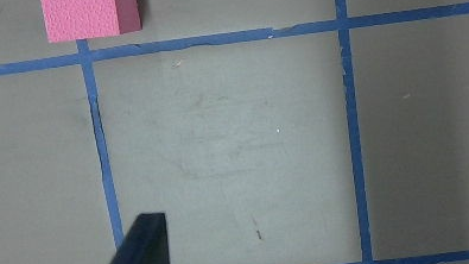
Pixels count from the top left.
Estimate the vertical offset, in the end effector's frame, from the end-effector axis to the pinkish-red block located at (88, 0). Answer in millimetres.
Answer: Up by 46 millimetres.
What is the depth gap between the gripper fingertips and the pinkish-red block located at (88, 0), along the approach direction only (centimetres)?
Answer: 29.5 centimetres.
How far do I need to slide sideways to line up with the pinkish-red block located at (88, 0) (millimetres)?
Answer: Left by 183 millimetres.
